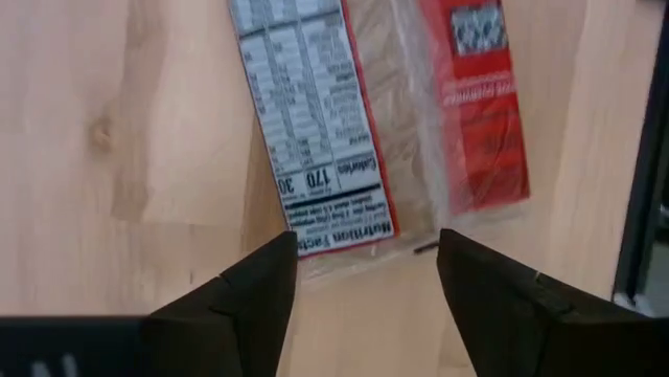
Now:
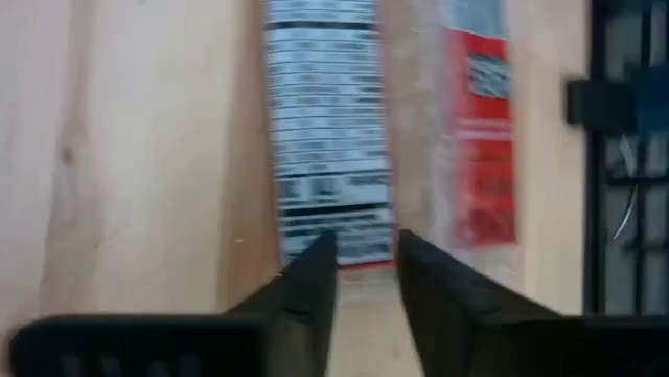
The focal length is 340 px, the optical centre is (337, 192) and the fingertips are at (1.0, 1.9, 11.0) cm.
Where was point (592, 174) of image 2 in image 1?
[663, 72]
